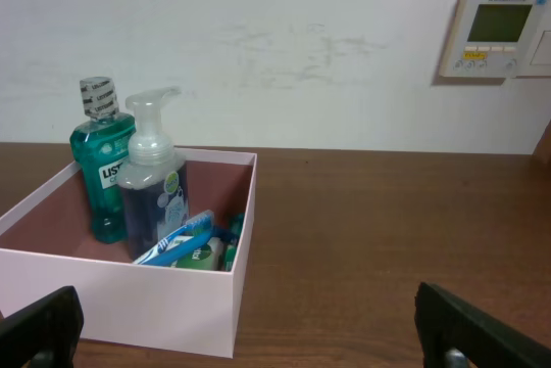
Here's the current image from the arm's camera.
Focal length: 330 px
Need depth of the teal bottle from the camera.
32.6 cm.

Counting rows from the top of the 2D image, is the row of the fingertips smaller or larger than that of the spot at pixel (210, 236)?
Larger.

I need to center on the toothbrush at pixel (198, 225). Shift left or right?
Left.

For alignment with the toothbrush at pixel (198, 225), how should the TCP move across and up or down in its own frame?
Left 4.6 cm / down 11.9 cm.

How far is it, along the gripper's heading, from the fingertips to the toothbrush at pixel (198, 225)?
23.5 cm.

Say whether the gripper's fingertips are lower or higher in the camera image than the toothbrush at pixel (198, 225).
Lower.

